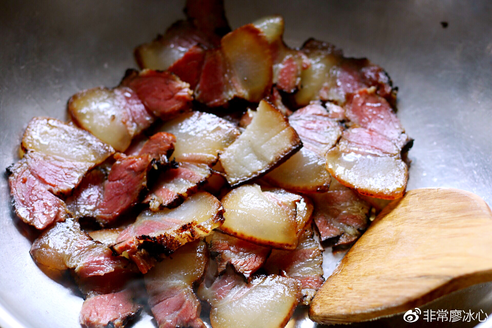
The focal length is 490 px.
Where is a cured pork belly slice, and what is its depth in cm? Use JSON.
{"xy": [51, 168], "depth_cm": 21.9}
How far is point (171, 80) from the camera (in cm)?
24.8
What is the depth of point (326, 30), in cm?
29.4
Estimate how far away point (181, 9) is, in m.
0.29
